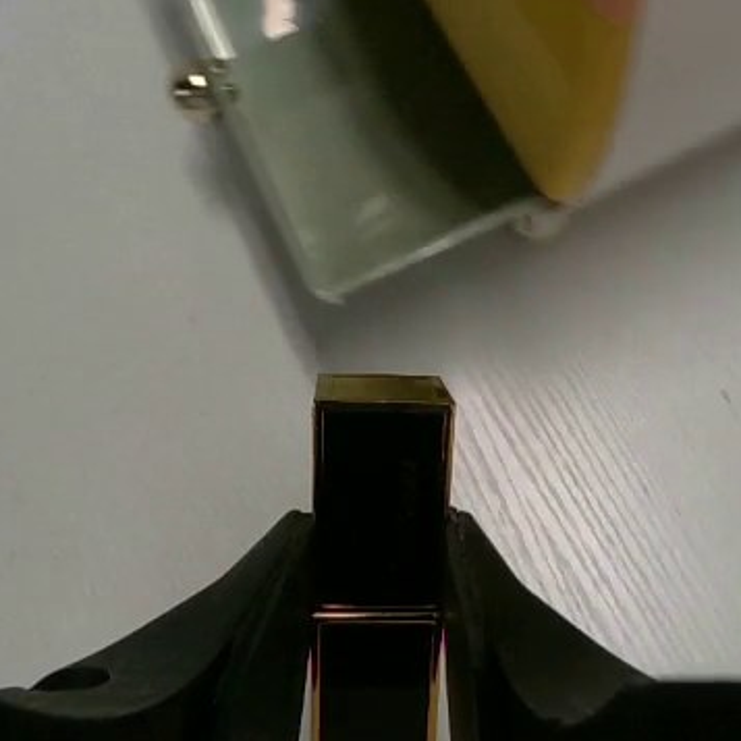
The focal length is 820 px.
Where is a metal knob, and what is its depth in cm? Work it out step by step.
Location: (200, 92)
Edge pixels: (177, 105), (230, 81)
Apparent size = √((230 − 177)² + (105 − 81)²) = 58 px
True size ≈ 2.1 cm
Depth = focal length × true size ÷ apparent size = 820 × 2.1 ÷ 58 = 29.7 cm
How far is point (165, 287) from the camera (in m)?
0.347
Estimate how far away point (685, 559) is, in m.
0.314
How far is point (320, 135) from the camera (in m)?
0.307
